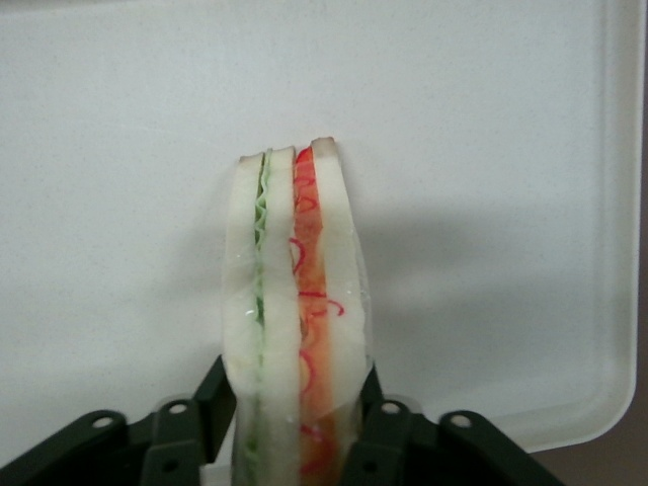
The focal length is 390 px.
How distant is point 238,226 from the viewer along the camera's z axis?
15.0 cm

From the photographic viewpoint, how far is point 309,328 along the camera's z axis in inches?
4.88

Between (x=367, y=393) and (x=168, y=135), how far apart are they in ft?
0.47

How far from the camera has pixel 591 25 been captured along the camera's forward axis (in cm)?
19.0

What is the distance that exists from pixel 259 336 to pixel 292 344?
11mm

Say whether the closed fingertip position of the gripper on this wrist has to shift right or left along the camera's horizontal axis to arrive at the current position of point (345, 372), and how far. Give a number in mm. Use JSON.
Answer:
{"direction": "right", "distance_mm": 18}

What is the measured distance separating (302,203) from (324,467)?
91 millimetres

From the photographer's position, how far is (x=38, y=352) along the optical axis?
0.646 feet

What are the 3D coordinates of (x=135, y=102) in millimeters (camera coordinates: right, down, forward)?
(-88, -67, 179)

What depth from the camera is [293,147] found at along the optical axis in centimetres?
18.6

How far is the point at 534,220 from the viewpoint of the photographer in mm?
205

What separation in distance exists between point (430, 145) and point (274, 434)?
148 millimetres

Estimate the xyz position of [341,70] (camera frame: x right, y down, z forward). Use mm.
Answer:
(7, -84, 184)

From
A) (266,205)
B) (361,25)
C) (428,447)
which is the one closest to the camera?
(428,447)

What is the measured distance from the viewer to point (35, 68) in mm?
174

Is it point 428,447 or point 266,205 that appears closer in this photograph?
point 428,447

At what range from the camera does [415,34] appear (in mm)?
184

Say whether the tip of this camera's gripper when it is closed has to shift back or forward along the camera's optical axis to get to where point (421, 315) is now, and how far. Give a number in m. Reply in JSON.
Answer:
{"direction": "forward", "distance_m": 0.046}

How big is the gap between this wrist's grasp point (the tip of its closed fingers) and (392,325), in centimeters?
6.7

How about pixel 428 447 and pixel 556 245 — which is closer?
pixel 428 447

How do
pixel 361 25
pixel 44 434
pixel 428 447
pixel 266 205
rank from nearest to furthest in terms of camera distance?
pixel 428 447 → pixel 266 205 → pixel 361 25 → pixel 44 434

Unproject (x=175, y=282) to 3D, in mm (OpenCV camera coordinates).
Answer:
(-76, 17, 196)

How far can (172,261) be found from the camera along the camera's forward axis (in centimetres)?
19.4

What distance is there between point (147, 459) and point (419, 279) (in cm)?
15.1

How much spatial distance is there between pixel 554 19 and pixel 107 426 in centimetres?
24.6

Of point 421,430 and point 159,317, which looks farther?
point 159,317

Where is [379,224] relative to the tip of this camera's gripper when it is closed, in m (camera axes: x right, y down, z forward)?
(0.039, -0.065, 0.035)
